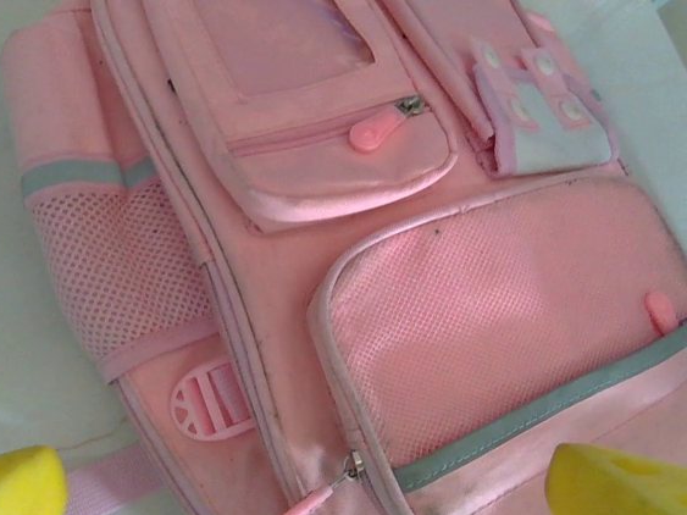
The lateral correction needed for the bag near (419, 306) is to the right.
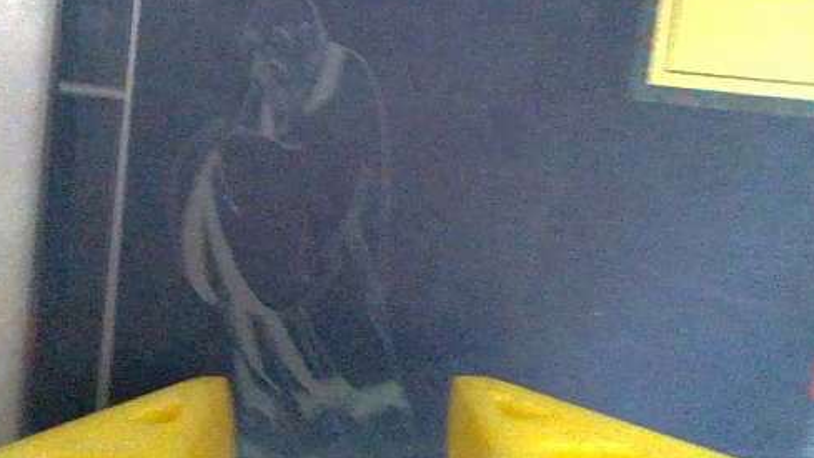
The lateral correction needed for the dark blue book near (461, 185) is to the right.
